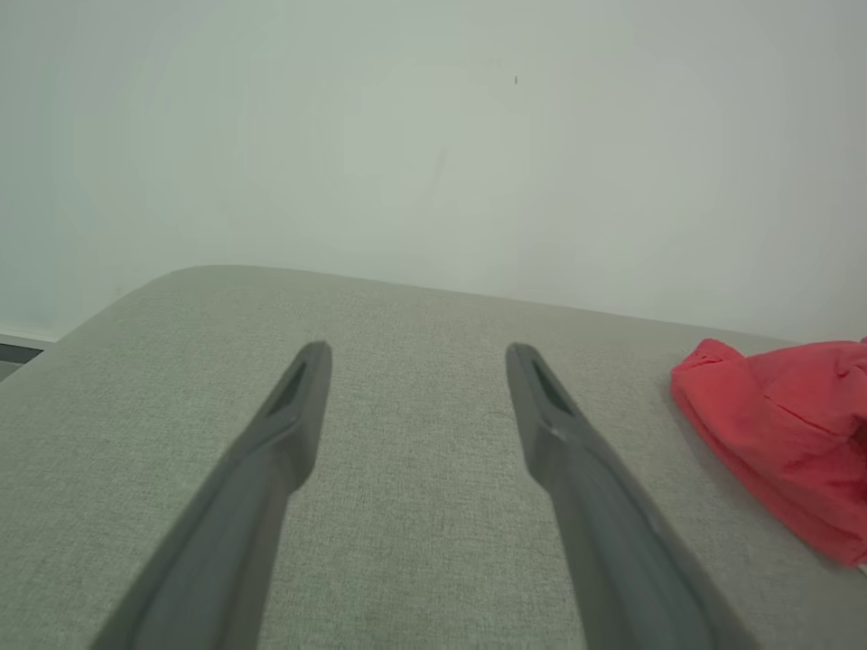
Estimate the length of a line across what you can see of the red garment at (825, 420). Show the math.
Real size ≈ 12.8 cm
Opposite edges: (825, 343), (825, 552)
Size in the image = 552 − 343 = 209 px
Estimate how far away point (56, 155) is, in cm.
64.3
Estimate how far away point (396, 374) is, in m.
0.342
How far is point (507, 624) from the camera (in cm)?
20.3
